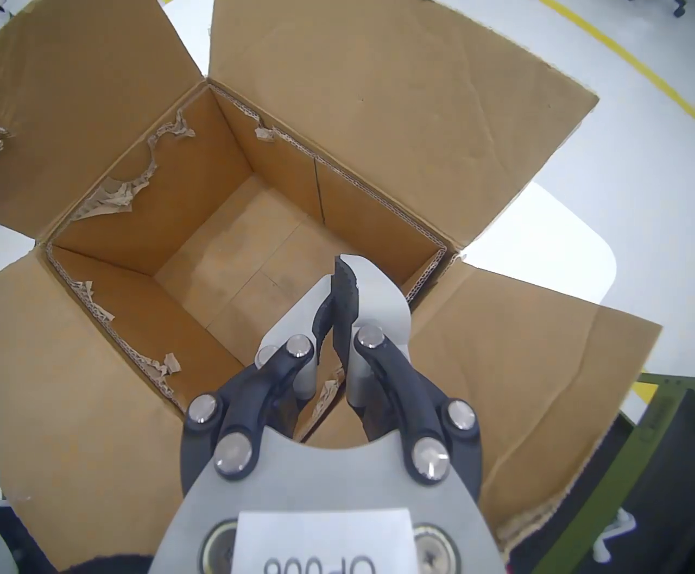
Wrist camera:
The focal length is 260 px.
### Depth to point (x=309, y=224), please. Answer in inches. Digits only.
15.3

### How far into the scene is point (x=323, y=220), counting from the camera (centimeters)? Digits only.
37.7

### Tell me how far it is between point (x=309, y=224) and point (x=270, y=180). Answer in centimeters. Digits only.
8.8

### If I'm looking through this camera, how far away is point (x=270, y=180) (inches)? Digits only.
15.4

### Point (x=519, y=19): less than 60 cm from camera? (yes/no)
No

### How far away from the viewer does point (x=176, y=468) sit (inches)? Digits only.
6.9

